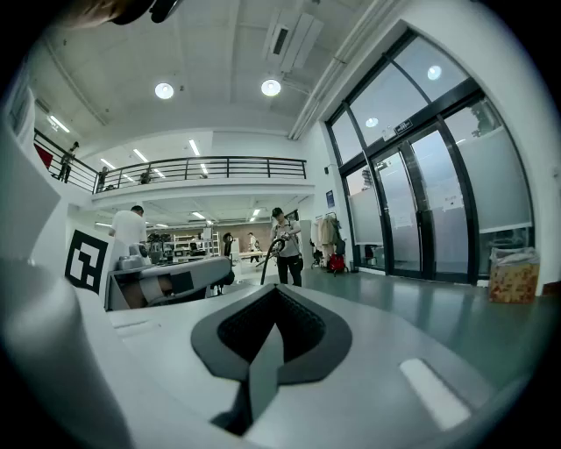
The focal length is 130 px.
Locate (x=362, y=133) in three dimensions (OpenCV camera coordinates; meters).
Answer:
(1.830, -1.880, 2.350)

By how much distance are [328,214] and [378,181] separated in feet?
4.42

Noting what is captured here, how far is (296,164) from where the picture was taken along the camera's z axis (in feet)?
13.65

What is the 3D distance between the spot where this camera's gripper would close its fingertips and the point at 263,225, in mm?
6114

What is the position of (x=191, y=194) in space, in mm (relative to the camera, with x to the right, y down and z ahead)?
(-2200, -607, 2917)

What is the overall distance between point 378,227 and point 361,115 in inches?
98.37

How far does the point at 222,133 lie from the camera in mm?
3675

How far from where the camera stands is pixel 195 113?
3.20 metres

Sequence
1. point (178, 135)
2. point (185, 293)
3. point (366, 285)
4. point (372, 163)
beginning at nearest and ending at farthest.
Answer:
point (185, 293) → point (366, 285) → point (372, 163) → point (178, 135)

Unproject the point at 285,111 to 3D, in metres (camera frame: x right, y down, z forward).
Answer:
(0.197, -3.789, 3.943)

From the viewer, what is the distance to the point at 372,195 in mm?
2377

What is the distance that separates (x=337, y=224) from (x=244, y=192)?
7.943 feet

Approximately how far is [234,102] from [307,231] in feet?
15.97

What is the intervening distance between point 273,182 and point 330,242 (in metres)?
2.14

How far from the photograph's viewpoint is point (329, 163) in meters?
3.15

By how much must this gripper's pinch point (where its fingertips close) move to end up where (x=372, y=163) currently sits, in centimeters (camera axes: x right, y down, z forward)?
(188.6, -117.4, 215.3)

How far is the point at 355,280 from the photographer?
2.23m

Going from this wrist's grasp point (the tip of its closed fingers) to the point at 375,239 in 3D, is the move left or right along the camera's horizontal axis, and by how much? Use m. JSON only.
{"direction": "right", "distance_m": 2.000}

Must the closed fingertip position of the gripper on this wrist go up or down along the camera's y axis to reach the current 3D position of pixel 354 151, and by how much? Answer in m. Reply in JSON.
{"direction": "up", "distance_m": 1.641}

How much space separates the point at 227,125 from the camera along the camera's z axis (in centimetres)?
355.6

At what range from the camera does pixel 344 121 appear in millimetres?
2768

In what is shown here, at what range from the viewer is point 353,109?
2.37 m

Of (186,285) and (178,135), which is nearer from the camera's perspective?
(186,285)

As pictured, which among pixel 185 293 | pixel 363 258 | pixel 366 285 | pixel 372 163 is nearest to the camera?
pixel 185 293

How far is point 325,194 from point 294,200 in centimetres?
172.1

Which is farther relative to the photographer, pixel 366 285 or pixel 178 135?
pixel 178 135

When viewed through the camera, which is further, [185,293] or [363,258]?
[363,258]
